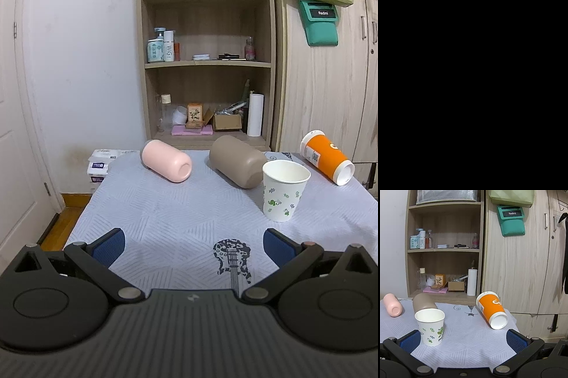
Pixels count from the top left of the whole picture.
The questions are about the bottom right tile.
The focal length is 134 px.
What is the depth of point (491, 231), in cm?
64.1
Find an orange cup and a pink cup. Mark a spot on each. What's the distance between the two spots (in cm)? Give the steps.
Orange cup: pixel (491, 310), depth ~ 41.5 cm
Pink cup: pixel (392, 307), depth ~ 42.0 cm
Offset across the image ~ 33.4 cm
Depth offset = 42.0 - 41.5 = 0.5 cm
Straight-line distance = sqrt(offset across the image**2 + depth offset**2) = sqrt(33.4**2 + 0.5**2) = 33.4 cm
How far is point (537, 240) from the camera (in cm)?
62.5
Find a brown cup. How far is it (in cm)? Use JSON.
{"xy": [423, 302], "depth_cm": 40.6}
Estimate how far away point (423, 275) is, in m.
0.977
